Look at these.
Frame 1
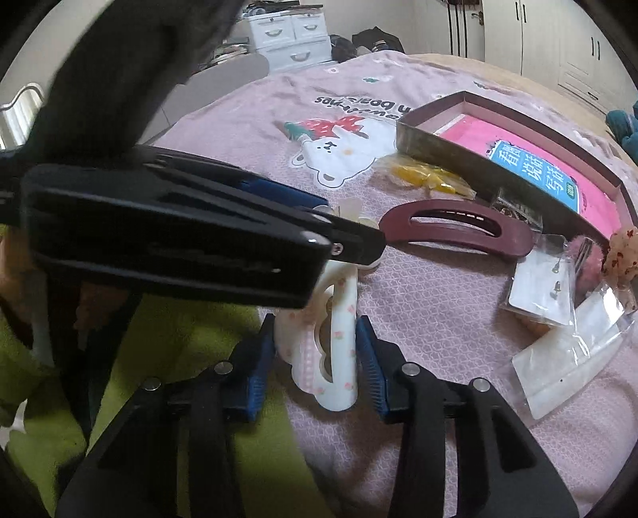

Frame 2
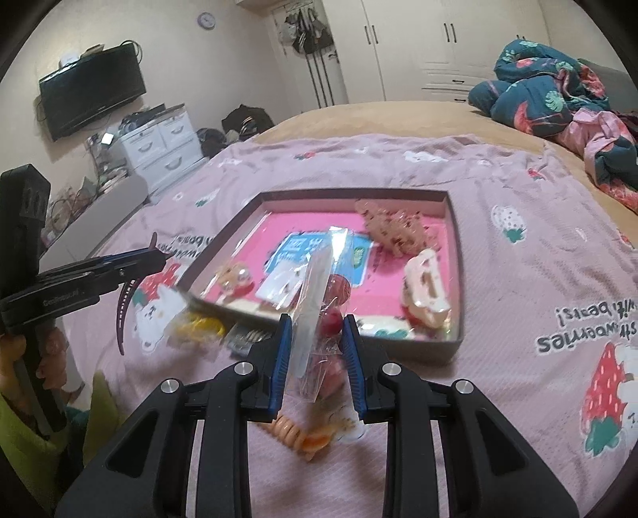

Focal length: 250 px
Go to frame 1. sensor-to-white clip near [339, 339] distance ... 0.11 m.
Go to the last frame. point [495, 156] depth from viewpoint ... 0.41 m.
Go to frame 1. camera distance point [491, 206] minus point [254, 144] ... -0.13 m.
